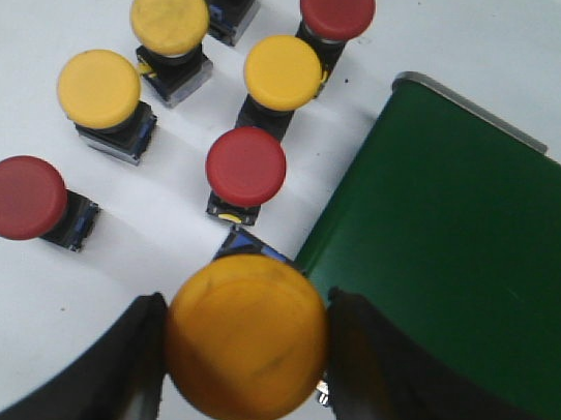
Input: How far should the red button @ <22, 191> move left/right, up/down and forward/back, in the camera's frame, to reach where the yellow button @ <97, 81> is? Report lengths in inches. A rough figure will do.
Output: right by 1; up by 2; forward by 0
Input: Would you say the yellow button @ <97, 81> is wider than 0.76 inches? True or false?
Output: True
